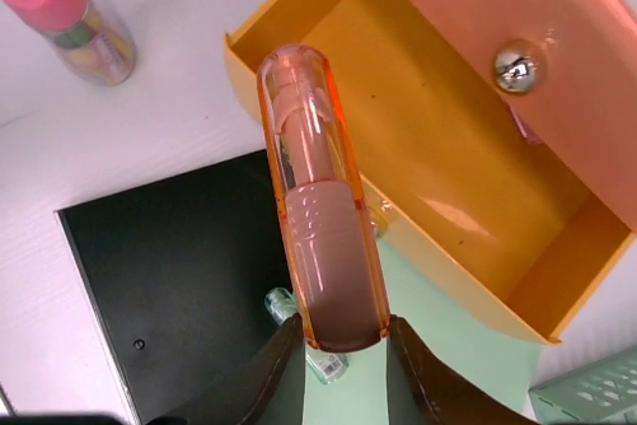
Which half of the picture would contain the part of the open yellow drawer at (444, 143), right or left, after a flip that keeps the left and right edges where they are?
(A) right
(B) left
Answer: A
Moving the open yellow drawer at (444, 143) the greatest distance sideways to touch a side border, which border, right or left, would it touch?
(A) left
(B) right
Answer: A
